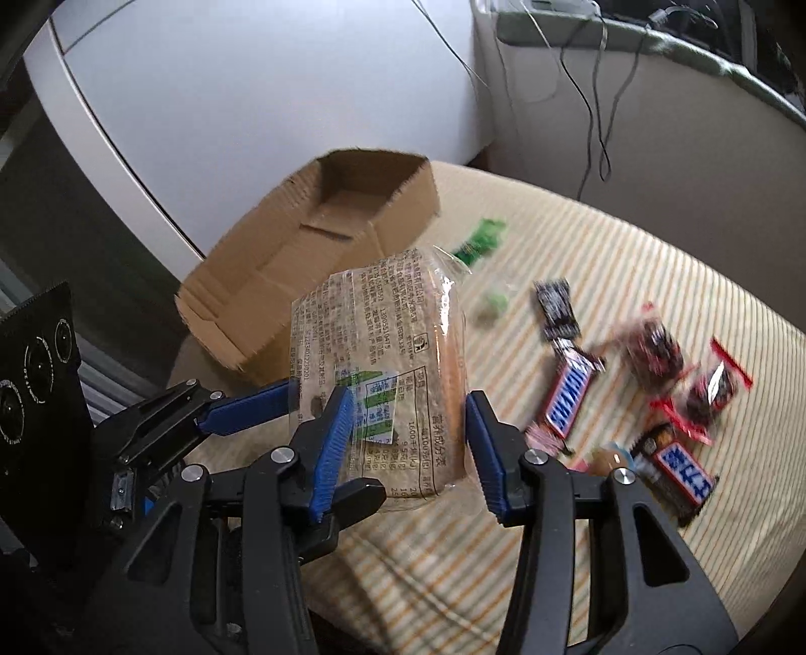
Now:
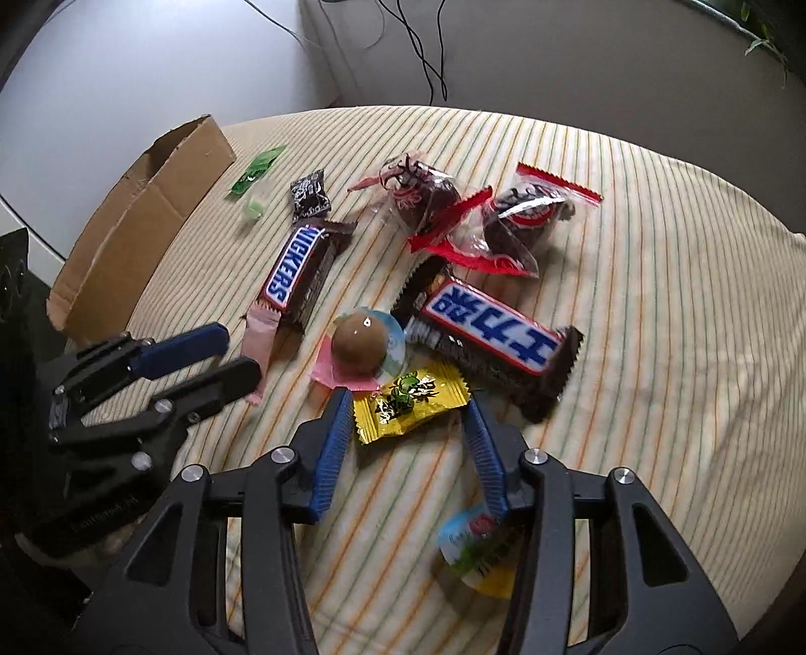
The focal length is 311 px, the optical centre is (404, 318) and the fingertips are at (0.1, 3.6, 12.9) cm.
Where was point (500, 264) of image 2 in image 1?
[698, 430]
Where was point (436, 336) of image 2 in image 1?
[657, 476]
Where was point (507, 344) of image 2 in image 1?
[691, 486]
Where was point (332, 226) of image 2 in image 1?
[589, 360]
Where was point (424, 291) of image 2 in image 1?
[653, 439]
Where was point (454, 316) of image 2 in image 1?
[672, 465]
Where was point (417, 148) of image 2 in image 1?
[639, 286]
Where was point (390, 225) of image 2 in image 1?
[627, 368]
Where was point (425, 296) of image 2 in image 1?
[654, 444]
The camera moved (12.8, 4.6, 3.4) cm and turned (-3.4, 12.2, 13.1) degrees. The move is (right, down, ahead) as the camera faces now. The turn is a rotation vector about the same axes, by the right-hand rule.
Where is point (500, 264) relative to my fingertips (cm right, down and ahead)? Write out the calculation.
In image 1: (698, 430)
Lens distortion: too large to triangulate
Depth by eye: about 12.9 cm
Right of the camera: about 4.2 cm
Down from the camera: about -2.3 cm
From the fingertips = (right, down, depth) - fingertips = (4.2, -2.3, 12.9) - (0.1, 3.6, 12.9) = (4.1, -5.9, 0.0) cm
If I closed now, would that point be between the fingertips? no
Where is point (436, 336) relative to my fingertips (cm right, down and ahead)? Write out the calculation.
In image 1: (657, 476)
Lens distortion: too large to triangulate
Depth by eye: about 12.4 cm
Right of the camera = (x - centre x) * depth / focal length = (436 - 404) * 12.4 / 311 = 1.3 cm
Down from the camera = (y - centre y) * depth / focal length = (336 - 318) * 12.4 / 311 = 0.7 cm
From the fingertips = (right, down, depth) - fingertips = (1.3, 0.7, 12.4) - (0.1, 3.6, 12.9) = (1.2, -2.9, -0.5) cm
If I closed now, would that point be between the fingertips? no
